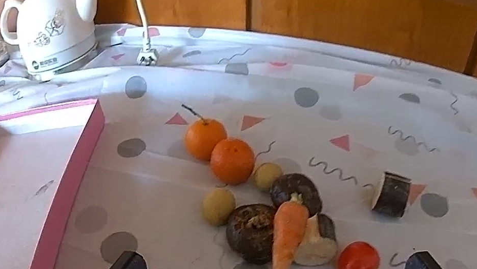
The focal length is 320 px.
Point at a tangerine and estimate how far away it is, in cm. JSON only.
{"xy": [231, 156], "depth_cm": 26.3}
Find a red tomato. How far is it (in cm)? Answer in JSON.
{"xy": [359, 261], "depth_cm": 20.4}
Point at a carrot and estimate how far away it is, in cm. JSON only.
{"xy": [291, 214], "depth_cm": 20.5}
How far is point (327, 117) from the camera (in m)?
0.369
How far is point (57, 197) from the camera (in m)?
0.206
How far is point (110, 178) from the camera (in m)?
0.266
